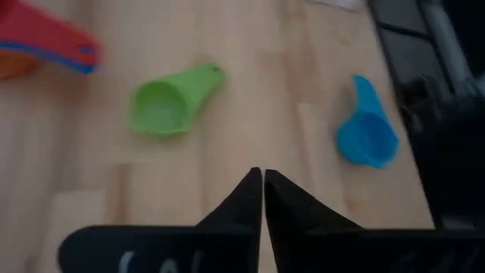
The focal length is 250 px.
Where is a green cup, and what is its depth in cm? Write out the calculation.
Pixel: (169, 98)
Edges: (169, 75), (188, 131)
Size in pixels = √((188 - 169)² + (131 - 75)²) = 59 px
True size ≈ 6.4 cm
Depth = focal length × true size / size in pixels = 250 × 6.4 / 59 = 27.1 cm
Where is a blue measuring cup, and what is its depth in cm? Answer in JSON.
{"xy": [367, 139], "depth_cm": 33.3}
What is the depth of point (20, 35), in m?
0.19
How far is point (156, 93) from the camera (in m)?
0.26
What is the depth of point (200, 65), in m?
0.30
